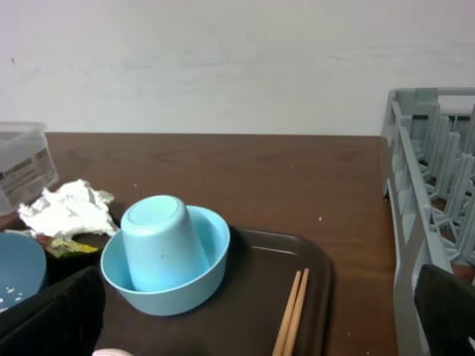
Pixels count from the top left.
Say the pale blue-white cup is blown rightward. Does it drift toward the middle or the edge of the image? The middle
Coming at the pale blue-white cup from the side nearest the gripper: is that from the right or left in the image? Right
